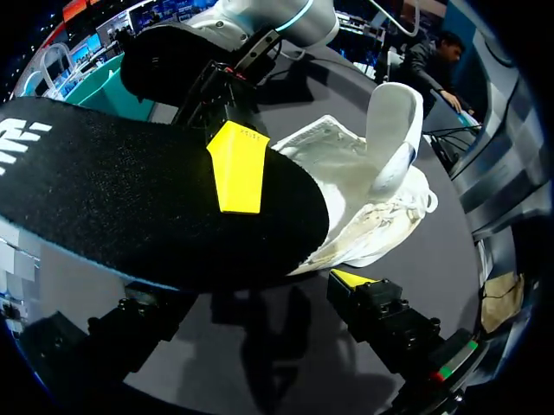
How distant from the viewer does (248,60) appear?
0.091 meters

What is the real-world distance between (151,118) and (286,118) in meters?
0.275

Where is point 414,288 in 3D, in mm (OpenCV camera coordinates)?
(187, 107, 168)

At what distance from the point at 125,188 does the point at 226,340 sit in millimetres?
175

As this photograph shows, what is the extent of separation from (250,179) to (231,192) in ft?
0.038

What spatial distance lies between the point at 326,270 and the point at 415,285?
0.136m

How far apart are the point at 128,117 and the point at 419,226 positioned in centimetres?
49.5

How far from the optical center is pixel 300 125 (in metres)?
0.272

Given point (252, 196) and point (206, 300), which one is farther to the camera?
point (206, 300)

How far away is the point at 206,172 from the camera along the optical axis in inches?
2.91

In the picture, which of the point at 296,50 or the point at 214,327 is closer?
the point at 214,327

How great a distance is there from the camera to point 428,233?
199 mm

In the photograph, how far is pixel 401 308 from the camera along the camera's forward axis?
0.175 ft

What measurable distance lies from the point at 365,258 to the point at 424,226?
141mm

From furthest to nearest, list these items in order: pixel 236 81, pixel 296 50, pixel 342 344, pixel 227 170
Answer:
1. pixel 296 50
2. pixel 342 344
3. pixel 236 81
4. pixel 227 170

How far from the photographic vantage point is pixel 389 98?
0.080 m

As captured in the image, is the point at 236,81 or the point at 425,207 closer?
the point at 236,81

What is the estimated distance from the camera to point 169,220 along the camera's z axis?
2.22 inches

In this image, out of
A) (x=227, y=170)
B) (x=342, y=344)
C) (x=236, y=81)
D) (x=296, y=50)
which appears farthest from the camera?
(x=296, y=50)

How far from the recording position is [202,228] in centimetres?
6.5

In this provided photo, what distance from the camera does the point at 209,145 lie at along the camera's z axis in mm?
80

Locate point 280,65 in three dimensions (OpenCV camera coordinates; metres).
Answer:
(0.023, -0.384, 0.387)

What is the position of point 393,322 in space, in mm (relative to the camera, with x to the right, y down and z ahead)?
(46, 43, 47)
